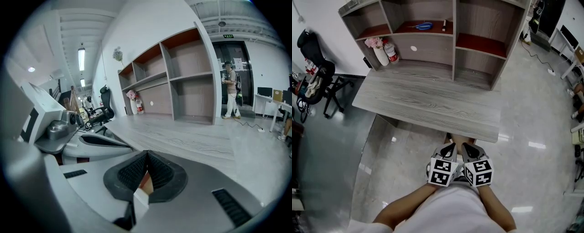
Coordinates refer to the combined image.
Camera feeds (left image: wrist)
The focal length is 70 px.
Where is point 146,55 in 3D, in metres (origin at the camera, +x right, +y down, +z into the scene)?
(-0.010, -0.516, 0.465)

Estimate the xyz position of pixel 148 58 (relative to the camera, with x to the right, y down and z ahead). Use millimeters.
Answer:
(10, -532, 513)

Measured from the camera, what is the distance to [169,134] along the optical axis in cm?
32.4

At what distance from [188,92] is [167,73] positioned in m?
0.210

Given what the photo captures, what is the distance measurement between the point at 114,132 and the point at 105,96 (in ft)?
4.804

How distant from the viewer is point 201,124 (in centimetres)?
33.1

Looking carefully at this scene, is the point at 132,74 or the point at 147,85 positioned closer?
the point at 147,85

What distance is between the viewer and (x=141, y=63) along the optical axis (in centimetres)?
57.5

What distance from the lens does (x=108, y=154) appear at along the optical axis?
7.7 centimetres

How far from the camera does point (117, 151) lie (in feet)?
0.295

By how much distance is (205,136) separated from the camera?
238 mm

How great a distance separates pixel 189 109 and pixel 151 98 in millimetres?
388

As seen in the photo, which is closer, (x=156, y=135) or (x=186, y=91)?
(x=156, y=135)

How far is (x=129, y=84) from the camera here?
84.2 centimetres

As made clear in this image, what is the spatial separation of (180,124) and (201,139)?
170mm

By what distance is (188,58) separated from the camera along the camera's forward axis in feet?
1.140

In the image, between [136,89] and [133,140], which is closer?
[133,140]
